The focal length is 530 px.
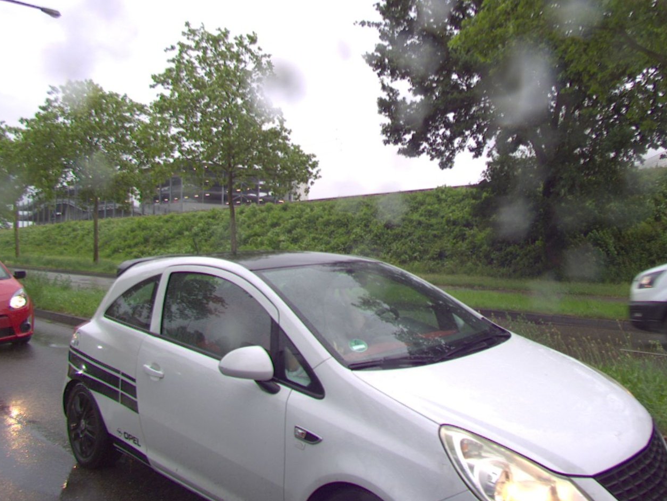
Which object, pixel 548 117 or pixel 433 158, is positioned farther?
pixel 433 158

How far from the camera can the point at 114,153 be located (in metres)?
34.0

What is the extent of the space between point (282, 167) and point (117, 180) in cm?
1357

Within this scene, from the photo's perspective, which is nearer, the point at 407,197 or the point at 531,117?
the point at 531,117

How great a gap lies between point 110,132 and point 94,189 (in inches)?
174

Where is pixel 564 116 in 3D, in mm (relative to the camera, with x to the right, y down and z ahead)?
(8947, -5024, 19891)

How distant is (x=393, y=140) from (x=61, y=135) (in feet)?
68.7

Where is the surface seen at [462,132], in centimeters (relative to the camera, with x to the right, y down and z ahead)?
(509, -446, 2041)

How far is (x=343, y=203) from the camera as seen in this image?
1760 inches

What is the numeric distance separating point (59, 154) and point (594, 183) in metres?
29.2

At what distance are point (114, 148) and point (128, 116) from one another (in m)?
2.07

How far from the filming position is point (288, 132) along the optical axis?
70.6 feet

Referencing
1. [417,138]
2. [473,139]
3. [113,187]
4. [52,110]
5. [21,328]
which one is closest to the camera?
[21,328]

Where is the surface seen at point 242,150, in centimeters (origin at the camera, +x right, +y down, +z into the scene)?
(-374, -403, 2230)

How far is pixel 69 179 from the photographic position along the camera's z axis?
3611 centimetres

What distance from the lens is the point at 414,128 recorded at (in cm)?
2181

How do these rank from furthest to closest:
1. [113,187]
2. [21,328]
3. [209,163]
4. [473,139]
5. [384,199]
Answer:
[384,199], [113,187], [209,163], [473,139], [21,328]

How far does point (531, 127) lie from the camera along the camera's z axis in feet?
64.8

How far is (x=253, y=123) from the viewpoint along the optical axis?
82.2 ft

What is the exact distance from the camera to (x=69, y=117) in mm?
33218

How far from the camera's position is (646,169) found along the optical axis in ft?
92.1

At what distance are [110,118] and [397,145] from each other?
19088 mm

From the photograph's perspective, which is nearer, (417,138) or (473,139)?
(473,139)
